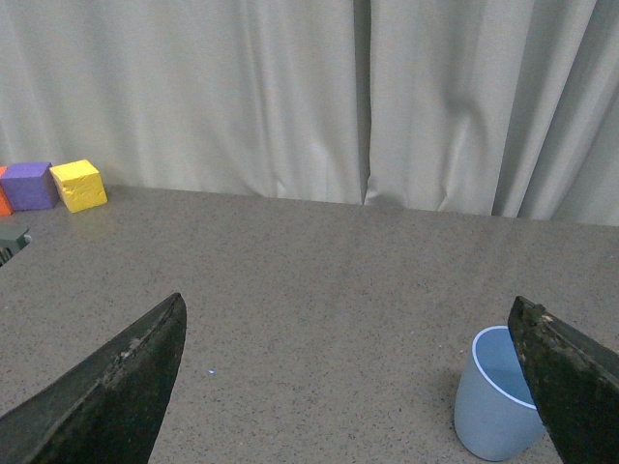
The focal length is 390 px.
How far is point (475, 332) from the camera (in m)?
0.458
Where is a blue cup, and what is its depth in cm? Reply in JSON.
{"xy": [493, 407], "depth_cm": 28.8}
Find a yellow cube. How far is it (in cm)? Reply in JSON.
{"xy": [78, 185], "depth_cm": 63.0}
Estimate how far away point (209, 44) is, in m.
0.584
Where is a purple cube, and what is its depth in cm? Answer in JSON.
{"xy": [29, 185], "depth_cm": 61.7}
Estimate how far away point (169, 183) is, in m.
0.722
